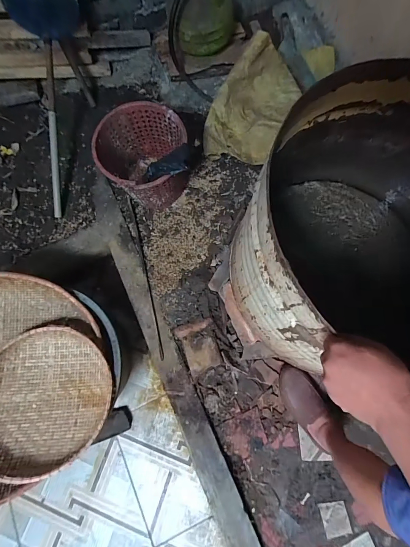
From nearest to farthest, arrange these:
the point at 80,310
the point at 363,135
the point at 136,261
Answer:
the point at 363,135, the point at 80,310, the point at 136,261

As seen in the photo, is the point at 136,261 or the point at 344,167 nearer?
the point at 344,167

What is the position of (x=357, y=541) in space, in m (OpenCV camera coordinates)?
(0.443, 0.771, 0.880)

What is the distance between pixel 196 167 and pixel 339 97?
666 millimetres

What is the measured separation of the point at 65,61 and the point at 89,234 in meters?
0.680

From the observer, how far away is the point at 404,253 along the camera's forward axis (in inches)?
31.99

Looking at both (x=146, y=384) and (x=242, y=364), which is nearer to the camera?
(x=242, y=364)

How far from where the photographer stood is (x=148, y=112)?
0.919 m

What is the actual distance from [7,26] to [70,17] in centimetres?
20.9

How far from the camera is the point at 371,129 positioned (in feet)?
2.192

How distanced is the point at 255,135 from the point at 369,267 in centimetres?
68.0

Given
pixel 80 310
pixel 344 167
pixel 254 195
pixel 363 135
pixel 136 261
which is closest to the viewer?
pixel 254 195

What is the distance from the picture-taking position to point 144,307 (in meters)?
1.003

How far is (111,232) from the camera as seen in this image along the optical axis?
42.56 inches

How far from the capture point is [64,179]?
3.678ft

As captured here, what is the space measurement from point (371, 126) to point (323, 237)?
30.8 centimetres

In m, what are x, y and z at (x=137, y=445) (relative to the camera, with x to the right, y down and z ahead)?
(-0.238, 0.599, 1.058)

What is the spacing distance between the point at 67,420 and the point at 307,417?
0.686 metres

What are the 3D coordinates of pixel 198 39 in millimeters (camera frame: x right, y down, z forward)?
(-23, -877, 1040)

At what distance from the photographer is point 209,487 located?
878mm

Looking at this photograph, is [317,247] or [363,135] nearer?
[363,135]

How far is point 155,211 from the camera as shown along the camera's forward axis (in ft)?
3.596

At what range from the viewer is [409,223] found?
812 millimetres
